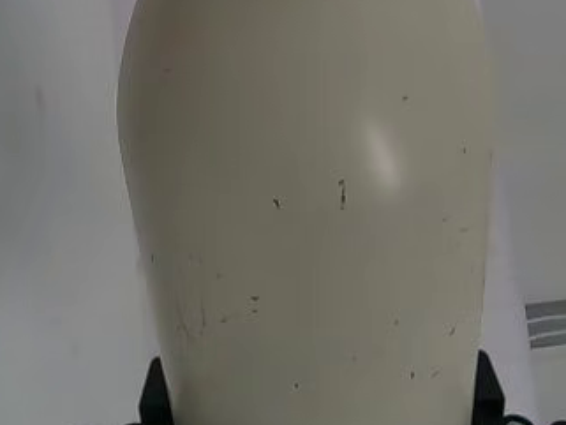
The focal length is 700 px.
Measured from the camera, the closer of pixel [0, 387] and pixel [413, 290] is pixel [413, 290].
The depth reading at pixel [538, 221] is 74.3 cm.
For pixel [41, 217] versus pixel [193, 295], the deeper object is pixel [41, 217].
